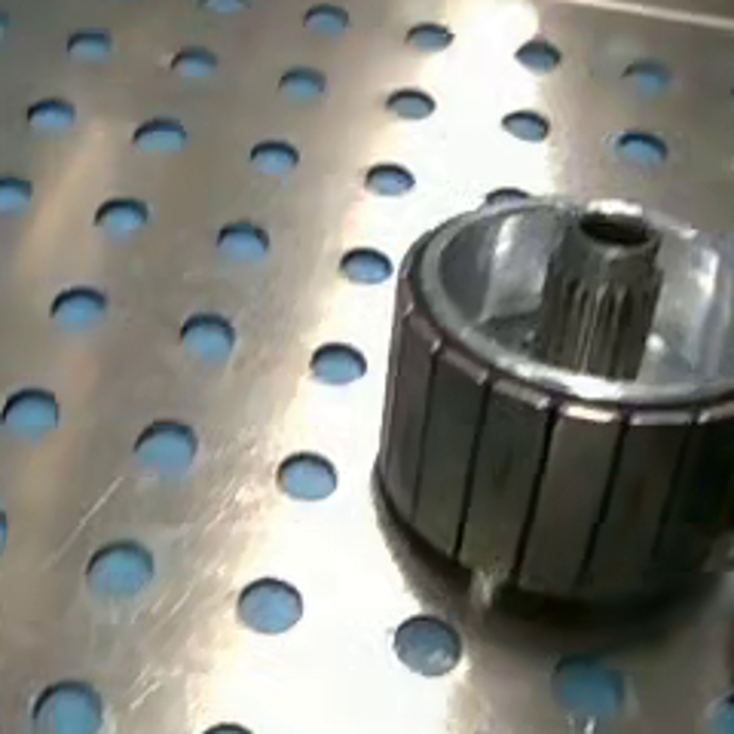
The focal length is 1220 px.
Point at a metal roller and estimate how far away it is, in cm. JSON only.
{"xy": [594, 374], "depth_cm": 10.4}
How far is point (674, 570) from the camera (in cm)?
10.9
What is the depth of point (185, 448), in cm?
12.9
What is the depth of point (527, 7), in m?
0.178
